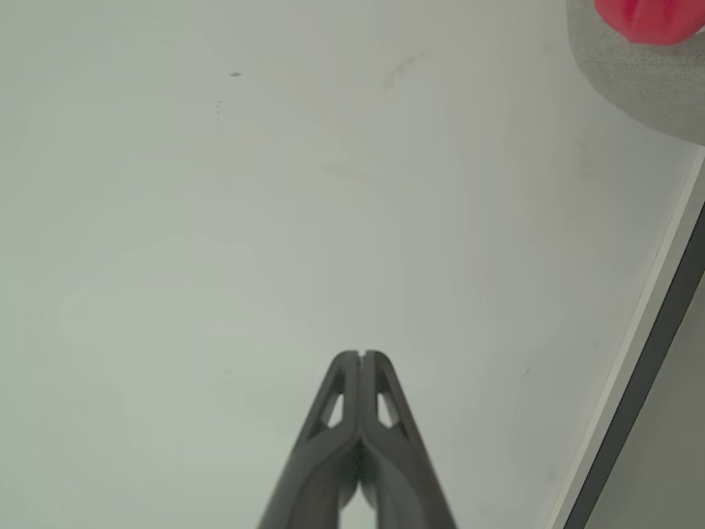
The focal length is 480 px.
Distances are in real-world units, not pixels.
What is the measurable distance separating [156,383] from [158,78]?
0.38 metres

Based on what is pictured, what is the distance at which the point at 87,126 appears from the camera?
1.713ft

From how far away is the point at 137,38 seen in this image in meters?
0.50

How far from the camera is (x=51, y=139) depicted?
52.5cm

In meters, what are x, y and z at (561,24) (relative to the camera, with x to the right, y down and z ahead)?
(0.210, -0.241, 0.502)

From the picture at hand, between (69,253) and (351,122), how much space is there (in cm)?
36.3

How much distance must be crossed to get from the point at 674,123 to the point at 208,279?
48.6cm

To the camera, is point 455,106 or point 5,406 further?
point 5,406

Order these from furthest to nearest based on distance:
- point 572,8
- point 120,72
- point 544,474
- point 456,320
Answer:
1. point 544,474
2. point 456,320
3. point 120,72
4. point 572,8

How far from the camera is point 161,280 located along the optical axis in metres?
0.58

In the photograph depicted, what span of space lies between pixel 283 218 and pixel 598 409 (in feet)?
1.74

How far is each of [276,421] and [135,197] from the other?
13.53 inches

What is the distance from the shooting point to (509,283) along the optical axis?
23.45 inches

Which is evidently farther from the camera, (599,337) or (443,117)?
(599,337)

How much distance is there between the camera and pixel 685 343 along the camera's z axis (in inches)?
24.31

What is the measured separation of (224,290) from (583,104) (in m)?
0.46

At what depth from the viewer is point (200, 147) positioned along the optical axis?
1.750 feet

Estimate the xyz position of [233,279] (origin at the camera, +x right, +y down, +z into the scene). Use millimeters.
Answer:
(-148, 20, 584)

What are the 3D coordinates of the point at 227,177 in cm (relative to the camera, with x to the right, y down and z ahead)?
(-14.0, -9.5, 54.5)

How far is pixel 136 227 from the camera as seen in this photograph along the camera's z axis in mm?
560

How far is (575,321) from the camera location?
0.62 m

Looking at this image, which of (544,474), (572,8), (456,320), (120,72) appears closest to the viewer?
(572,8)

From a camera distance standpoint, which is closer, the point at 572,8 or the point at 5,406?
the point at 572,8
